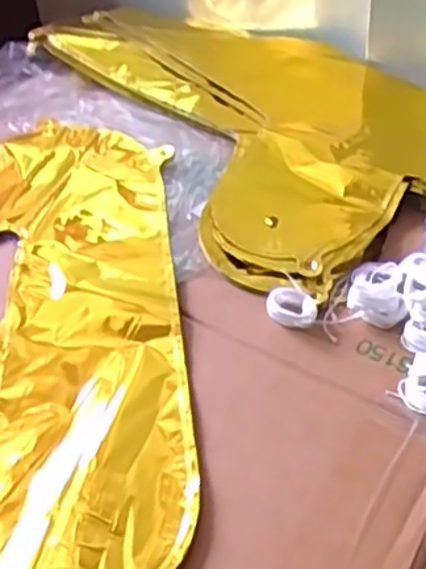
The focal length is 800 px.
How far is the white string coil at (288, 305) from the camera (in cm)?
48.1
